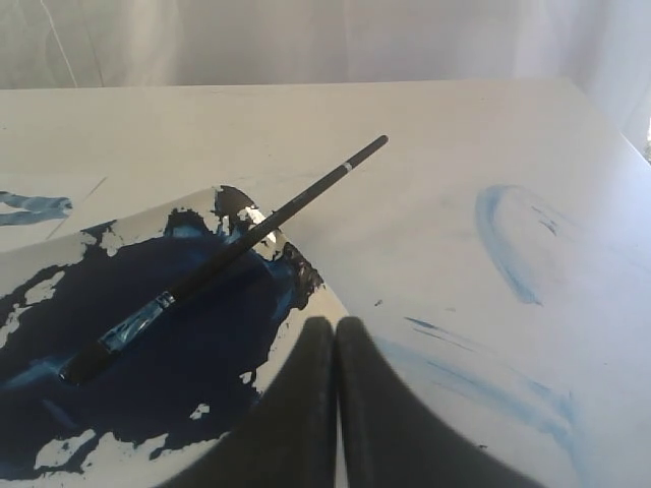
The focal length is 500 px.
* **lens-to-surface at (124, 92) distance:** 28.7 inches
* **farther from camera (the surface at (109, 425) vs the surface at (208, 132)):** the surface at (208, 132)
* **depth order the surface at (566, 240) vs the surface at (216, 325) - farther:** the surface at (566, 240)
* **measured distance the surface at (566, 240) to the surface at (145, 52):** 26.4 inches
